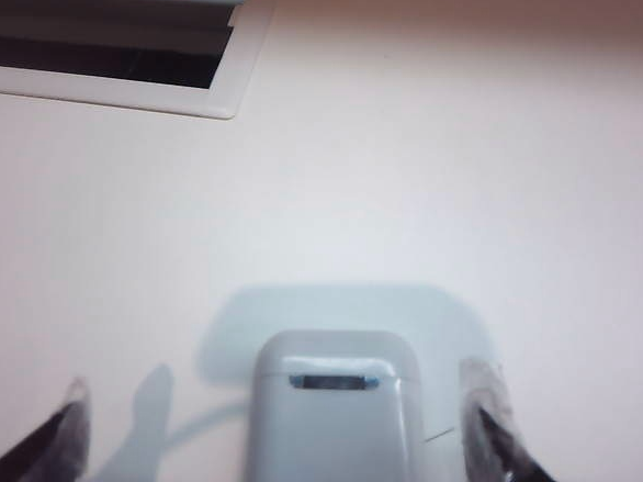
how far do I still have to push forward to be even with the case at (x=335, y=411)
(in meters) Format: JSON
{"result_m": 0.016}
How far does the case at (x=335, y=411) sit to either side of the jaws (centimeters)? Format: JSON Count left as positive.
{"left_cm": -1.2}
